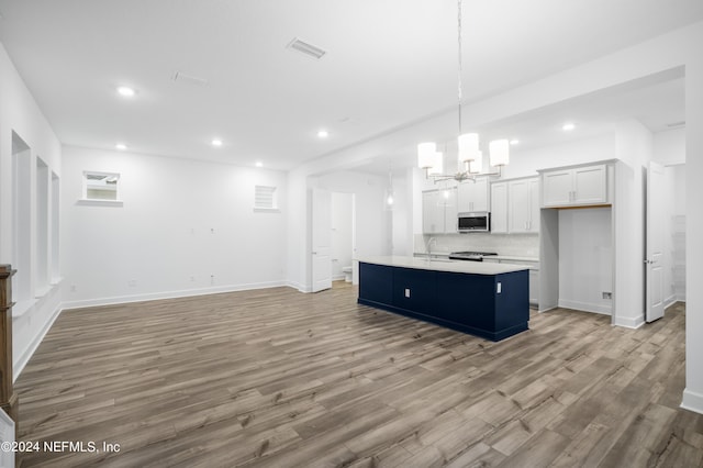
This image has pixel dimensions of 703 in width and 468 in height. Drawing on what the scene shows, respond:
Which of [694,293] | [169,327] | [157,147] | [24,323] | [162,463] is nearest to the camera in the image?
[162,463]

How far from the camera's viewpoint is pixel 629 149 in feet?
15.6

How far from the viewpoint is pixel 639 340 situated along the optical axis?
4121 millimetres

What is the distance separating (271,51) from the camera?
2.92 meters

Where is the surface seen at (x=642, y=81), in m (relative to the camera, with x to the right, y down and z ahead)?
(2.45, -1.29, 2.84)

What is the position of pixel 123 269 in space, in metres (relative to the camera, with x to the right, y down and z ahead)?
(-4.37, 0.68, 6.45)

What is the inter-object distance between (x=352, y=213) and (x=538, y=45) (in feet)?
24.2

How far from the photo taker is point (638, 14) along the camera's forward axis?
7.89 feet

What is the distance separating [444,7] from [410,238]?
590 cm

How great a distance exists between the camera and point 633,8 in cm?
234

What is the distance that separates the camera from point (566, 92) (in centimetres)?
319

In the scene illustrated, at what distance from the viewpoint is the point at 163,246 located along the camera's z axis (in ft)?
22.5

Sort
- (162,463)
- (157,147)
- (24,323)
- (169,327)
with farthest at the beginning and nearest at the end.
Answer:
(157,147) → (169,327) → (24,323) → (162,463)

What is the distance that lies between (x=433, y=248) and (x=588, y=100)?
5.01 metres

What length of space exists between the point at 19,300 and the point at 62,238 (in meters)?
2.63

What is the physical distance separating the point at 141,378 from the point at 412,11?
3.83 metres

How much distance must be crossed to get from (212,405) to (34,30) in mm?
3225

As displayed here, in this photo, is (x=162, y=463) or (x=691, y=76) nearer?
(x=162, y=463)

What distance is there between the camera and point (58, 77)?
3408 millimetres

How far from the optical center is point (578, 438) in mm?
2178

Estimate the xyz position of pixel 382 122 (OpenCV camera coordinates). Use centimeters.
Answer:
(44, -157, 475)

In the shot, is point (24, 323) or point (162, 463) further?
point (24, 323)

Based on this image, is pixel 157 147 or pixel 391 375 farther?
pixel 157 147
